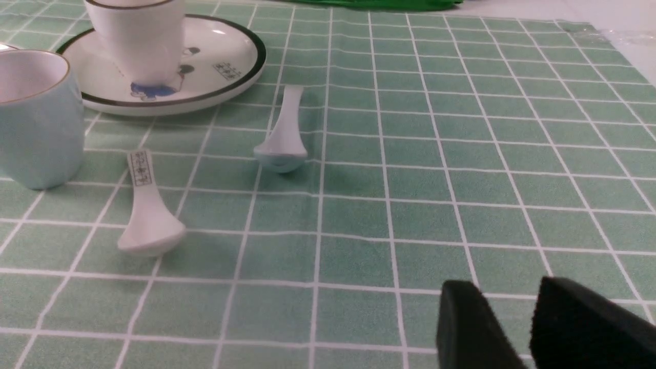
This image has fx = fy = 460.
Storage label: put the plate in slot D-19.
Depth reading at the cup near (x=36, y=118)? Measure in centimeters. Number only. 28.4
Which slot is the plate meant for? The plate is meant for slot D-19.
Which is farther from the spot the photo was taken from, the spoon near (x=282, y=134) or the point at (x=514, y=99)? point at (x=514, y=99)
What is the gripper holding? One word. Nothing
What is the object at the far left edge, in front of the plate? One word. Cup
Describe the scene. A green cloth with a white grid pattern covers the table. Two pale spoons lie on it, with cups and a dark-rimmed white plate at the upper left. Dark gripper fingers show at the lower right.
